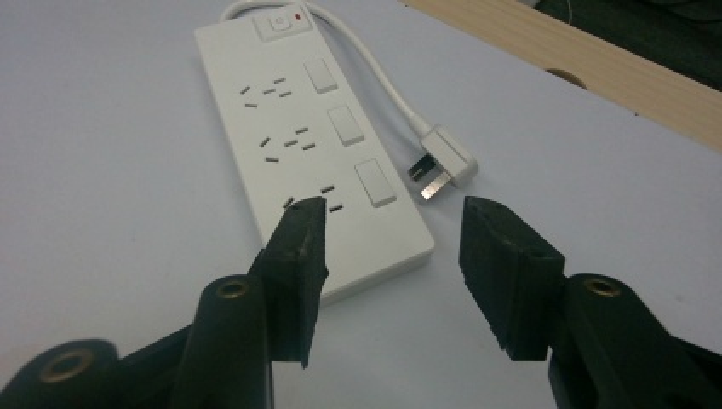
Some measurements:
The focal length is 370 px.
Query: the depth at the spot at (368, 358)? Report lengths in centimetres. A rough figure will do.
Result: Roughly 20 centimetres.
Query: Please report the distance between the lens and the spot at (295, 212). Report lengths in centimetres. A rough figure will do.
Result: 9 centimetres from the camera.
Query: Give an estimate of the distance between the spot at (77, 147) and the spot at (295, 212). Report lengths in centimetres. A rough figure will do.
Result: Around 23 centimetres, point to point.
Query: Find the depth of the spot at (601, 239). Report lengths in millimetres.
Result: Roughly 230 millimetres from the viewpoint.
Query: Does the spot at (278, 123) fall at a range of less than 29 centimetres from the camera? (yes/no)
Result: Yes
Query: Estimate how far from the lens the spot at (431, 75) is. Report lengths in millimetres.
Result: It's 284 millimetres away.
